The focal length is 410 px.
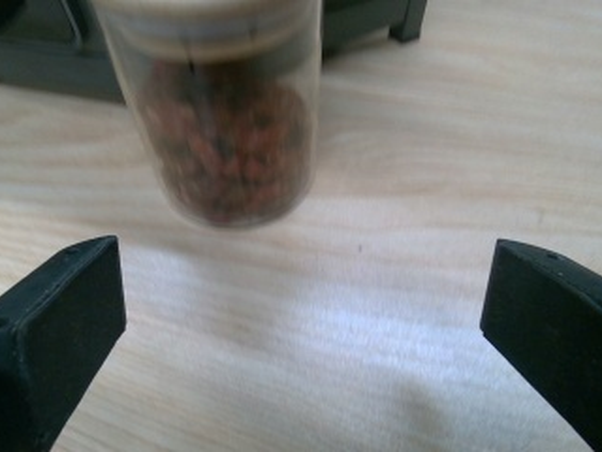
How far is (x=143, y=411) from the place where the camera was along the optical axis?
129 mm

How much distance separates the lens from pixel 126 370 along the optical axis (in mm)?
137

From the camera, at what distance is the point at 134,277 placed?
0.16m

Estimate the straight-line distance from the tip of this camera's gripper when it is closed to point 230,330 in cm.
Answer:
5.1

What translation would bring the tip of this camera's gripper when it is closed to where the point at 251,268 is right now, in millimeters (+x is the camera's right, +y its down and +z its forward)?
(-19, 8, 50)

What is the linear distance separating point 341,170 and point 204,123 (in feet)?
0.27

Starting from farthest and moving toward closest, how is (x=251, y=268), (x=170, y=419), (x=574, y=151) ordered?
(x=574, y=151) → (x=251, y=268) → (x=170, y=419)

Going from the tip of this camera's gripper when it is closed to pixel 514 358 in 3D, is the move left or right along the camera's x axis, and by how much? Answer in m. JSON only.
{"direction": "right", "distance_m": 0.045}

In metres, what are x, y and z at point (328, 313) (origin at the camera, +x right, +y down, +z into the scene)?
(0.010, 0.032, 0.151)

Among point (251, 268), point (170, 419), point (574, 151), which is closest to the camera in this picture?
point (170, 419)

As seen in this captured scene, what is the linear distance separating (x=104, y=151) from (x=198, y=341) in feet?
0.39

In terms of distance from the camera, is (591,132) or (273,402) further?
(591,132)

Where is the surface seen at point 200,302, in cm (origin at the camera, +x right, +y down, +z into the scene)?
(-3.8, 2.9, 15.3)

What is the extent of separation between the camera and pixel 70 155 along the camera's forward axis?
0.657 ft

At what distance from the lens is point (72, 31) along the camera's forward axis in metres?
0.17

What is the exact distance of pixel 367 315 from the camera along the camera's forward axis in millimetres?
151

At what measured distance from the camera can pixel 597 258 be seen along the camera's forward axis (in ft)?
0.54

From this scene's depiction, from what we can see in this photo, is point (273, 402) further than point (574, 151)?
No

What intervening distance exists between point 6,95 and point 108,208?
123 mm

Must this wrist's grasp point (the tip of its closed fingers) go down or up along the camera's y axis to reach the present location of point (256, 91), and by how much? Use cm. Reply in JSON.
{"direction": "up", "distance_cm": 5.1}

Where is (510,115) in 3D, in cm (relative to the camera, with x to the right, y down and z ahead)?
(10.5, -5.6, 21.5)

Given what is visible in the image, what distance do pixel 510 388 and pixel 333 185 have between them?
102mm

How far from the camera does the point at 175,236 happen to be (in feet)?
0.56

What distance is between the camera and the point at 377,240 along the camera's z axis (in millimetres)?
170

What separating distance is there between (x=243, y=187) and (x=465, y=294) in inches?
3.61

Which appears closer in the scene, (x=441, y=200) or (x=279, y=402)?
(x=279, y=402)

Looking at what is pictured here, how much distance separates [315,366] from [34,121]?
20.1 centimetres
